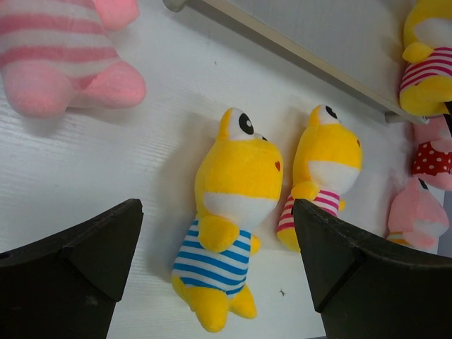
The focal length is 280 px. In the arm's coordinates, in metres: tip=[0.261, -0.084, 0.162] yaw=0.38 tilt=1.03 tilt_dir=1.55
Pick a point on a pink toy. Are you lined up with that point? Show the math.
Pink toy: pixel (60, 61)
Where the gripper would land if it went straight down: (138, 192)
Error right in the image ~ -0.072 m
Error up in the image ~ 0.094 m
Image right, in the arm's axes = (cos(yaw), sin(yaw)) = (cos(0.38), sin(0.38)) = (0.929, 0.371)
Image up, in the arm's axes = (-sin(yaw), cos(yaw)) = (-0.371, 0.929)
Move = error right * image right + error up * image up = -0.072 * (0.929, 0.371) + 0.094 * (-0.371, 0.929) = (-0.102, 0.061) m
Goal = tip + move = (0.261, -0.084) + (-0.102, 0.061) = (0.159, -0.023) m
Distance to move = sqrt((-0.102)**2 + 0.061**2) = 0.119 m
Lined up (within 0.02 m)? 0.119 >= 0.02, so no
